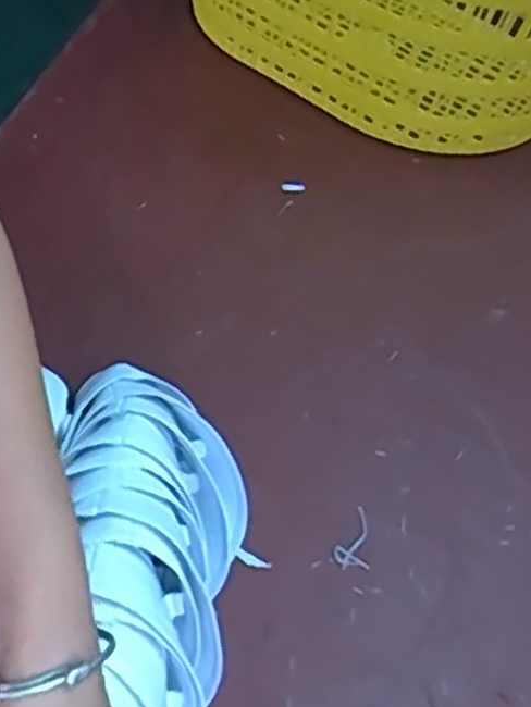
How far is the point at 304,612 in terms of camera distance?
2.026 feet

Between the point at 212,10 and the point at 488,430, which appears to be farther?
the point at 212,10

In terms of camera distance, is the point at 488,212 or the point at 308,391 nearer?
the point at 308,391

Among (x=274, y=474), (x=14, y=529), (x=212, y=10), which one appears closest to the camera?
(x=14, y=529)

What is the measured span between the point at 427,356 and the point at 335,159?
28.1 cm

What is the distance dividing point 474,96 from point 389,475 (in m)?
0.447

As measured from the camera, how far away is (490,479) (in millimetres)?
698

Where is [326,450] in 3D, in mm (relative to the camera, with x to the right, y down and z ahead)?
(49, 77, 698)

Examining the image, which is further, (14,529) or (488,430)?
(488,430)

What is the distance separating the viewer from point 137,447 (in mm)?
564

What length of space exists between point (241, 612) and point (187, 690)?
0.360ft

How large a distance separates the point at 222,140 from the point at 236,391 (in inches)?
14.14

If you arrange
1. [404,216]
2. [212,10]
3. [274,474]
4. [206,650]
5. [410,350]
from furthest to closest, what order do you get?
[212,10] > [404,216] > [410,350] > [274,474] > [206,650]

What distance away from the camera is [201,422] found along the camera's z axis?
61.6cm

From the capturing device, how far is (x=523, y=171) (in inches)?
36.44

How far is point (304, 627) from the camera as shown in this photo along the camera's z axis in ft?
2.009

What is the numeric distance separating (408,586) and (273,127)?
0.538 m

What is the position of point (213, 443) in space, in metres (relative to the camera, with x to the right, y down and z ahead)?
(-0.038, 0.063, 0.610)

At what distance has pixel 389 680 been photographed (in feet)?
1.965

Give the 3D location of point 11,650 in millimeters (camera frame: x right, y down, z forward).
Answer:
(-110, 127, 371)

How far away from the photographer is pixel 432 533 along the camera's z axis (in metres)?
0.666

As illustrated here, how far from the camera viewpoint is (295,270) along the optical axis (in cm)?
82.3

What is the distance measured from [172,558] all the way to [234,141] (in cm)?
56.2
